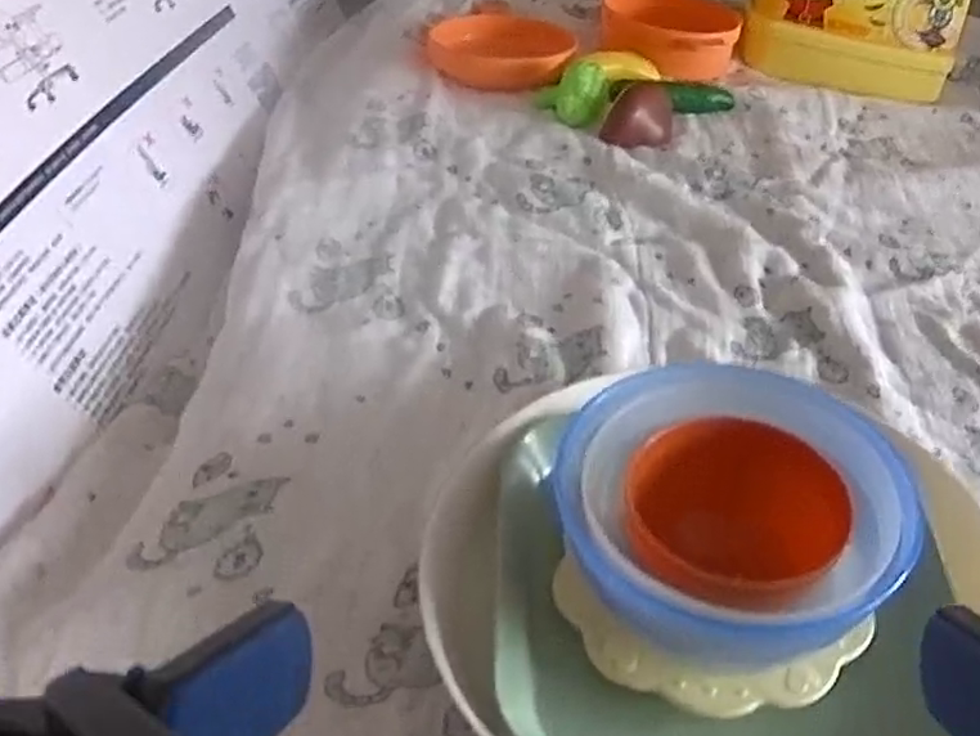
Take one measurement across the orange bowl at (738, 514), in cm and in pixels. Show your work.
Physical size: about 6.7 cm
Edge pixels: (620, 490), (850, 536)
Size in pixels = sqrt((850 - 620)^2 + (536 - 490)^2) = 235 px
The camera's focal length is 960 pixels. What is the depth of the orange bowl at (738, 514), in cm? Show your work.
Distance = focal length * physical size / size in pixels = 960 * 6.7 / 235 = 27.4 cm
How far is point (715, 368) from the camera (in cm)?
30.4
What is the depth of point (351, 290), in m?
0.400
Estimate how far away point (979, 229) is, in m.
0.510
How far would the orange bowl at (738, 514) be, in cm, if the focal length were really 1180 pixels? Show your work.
Distance = focal length * physical size / size in pixels = 1180 * 6.7 / 235 = 33.6 cm
